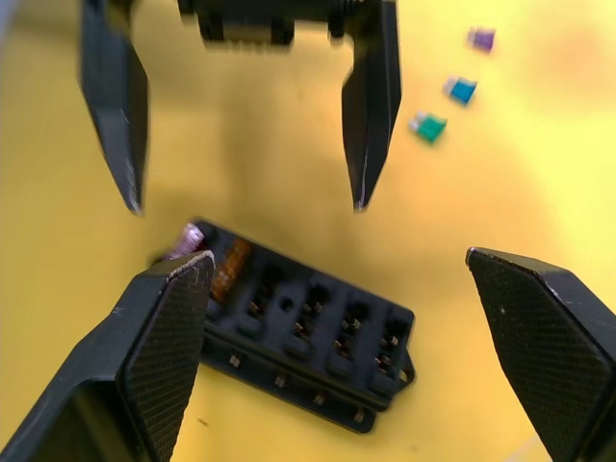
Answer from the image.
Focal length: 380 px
The spot at pixel (207, 275) is how far from the camera? Answer in metres. Format: JSON
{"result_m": 0.100}
Could you estimate how far the spot at pixel (144, 406) is from the camera? Answer in metres. Format: JSON
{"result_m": 0.061}
depth from camera for the spot at pixel (174, 374)
Answer in metres. Format: JSON
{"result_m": 0.074}
depth of the spot at pixel (362, 184)
Answer in metres. Format: JSON
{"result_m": 0.130}
In terms of distance from the camera, by what margin does the spot at pixel (297, 437) exceed the spot at pixel (538, 361)? Answer in metres. Format: JSON
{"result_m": 0.063}
Checking: how far is the spot at pixel (366, 26) from my camera right now? Answer in metres. Format: JSON
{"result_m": 0.132}
